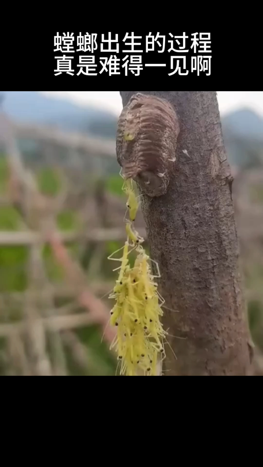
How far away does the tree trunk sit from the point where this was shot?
12.4 cm

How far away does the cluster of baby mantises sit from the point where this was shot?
13.0 cm

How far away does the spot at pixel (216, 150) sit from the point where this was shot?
12.2 cm

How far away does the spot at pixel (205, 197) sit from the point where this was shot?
12.2 cm

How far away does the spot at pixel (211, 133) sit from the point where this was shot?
12.1 cm

